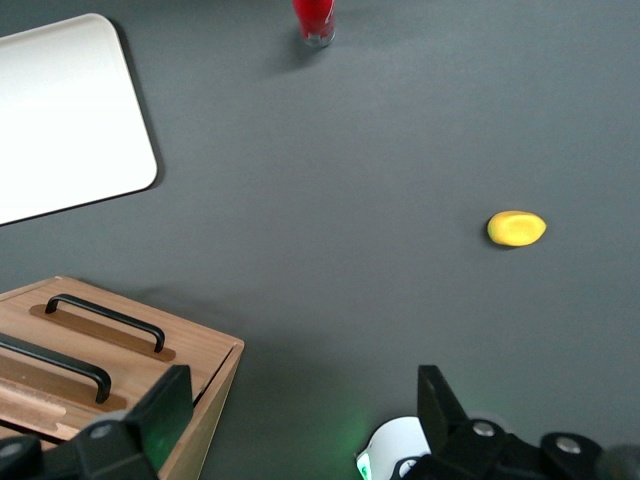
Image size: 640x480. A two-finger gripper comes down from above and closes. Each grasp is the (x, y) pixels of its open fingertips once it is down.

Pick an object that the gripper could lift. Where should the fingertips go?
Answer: [[510, 249], [516, 204]]

